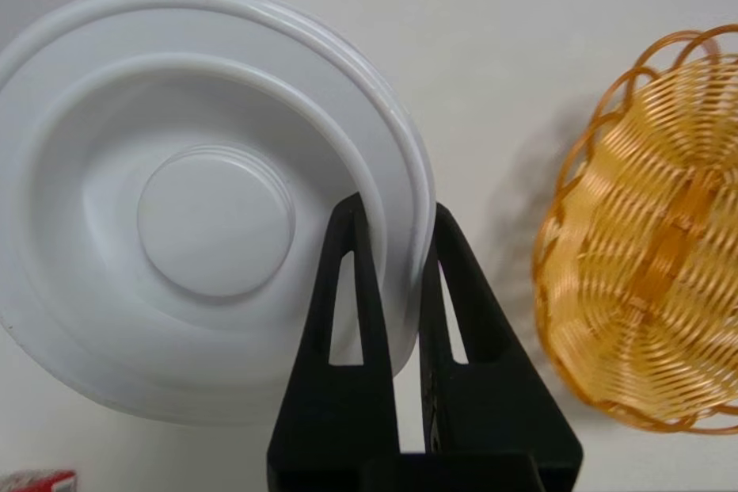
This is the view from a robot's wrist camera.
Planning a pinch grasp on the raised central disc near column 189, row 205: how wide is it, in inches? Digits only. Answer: 2.2
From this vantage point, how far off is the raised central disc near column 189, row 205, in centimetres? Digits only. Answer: 17.8
